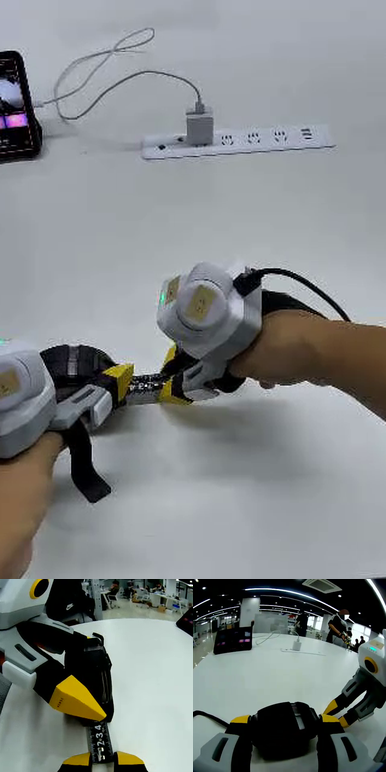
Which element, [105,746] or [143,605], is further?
[143,605]

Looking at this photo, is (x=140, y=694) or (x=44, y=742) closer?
(x=44, y=742)

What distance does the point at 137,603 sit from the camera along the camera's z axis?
11.684 ft

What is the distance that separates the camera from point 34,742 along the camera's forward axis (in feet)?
0.442

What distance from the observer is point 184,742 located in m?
0.102

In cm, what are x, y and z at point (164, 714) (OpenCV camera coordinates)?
(9.3, 5.1, 13.7)

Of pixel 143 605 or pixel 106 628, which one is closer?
pixel 106 628

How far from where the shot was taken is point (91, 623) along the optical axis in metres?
0.444

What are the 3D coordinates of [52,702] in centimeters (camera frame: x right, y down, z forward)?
(-4.0, 2.3, 10.2)

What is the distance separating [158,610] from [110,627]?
13.045 ft

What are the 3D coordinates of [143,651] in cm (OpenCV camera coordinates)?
(10.4, -5.6, 25.1)

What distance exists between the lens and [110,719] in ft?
0.443

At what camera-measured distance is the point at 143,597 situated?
3.440 m

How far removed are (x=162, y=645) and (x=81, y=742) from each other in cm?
28.4

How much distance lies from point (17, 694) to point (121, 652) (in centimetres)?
24.7

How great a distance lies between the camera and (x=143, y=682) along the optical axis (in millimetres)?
185

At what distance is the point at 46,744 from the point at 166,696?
18.9 centimetres

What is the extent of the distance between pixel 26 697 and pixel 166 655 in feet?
1.019

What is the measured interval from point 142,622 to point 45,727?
0.442 m

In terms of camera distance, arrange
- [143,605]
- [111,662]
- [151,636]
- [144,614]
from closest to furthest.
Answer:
1. [111,662]
2. [151,636]
3. [144,614]
4. [143,605]

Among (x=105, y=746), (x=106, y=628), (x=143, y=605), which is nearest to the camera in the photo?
(x=105, y=746)

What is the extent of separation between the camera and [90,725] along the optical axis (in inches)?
5.12

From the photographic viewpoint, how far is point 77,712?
0.109 metres
